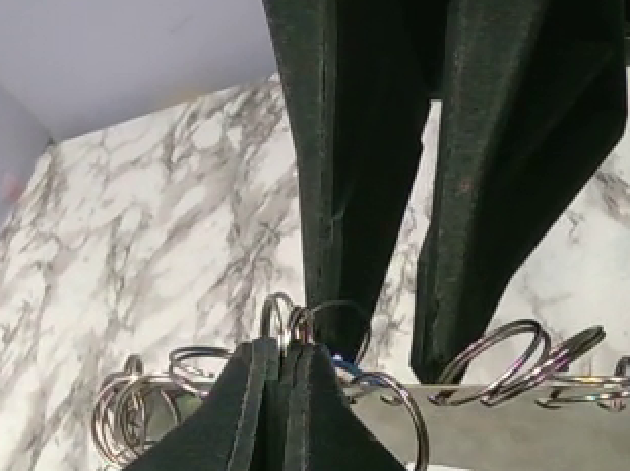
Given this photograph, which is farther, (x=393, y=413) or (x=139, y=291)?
(x=139, y=291)

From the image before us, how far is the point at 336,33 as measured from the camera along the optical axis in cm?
15.8

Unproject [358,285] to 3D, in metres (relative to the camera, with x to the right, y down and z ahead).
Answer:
(0.010, 0.011, 0.173)

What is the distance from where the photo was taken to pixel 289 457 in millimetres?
93

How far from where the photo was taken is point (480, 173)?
0.14 m

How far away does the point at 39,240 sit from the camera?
0.86 m

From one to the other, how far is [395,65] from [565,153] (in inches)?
1.70

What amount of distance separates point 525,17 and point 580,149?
5.4cm

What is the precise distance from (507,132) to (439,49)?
49 millimetres

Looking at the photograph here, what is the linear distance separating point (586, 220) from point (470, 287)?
0.42 metres

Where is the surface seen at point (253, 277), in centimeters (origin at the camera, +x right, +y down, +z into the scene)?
(-5.1, 3.5, 65.9)

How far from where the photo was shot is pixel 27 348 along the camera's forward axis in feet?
2.44

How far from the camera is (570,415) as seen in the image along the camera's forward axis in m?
0.15

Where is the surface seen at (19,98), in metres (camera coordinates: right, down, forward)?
(-0.368, -0.170, 0.998)

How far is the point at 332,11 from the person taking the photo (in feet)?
0.51

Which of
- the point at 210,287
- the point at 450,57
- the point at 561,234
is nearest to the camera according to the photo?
the point at 450,57

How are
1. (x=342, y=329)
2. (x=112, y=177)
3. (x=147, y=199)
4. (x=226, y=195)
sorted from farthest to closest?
(x=112, y=177) > (x=147, y=199) > (x=226, y=195) > (x=342, y=329)

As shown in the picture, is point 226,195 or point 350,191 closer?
point 350,191

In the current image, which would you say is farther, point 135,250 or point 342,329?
point 135,250

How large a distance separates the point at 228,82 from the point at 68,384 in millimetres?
406

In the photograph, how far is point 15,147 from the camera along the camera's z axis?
986 mm

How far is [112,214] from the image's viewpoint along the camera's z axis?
2.720ft

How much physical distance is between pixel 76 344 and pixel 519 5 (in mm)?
643
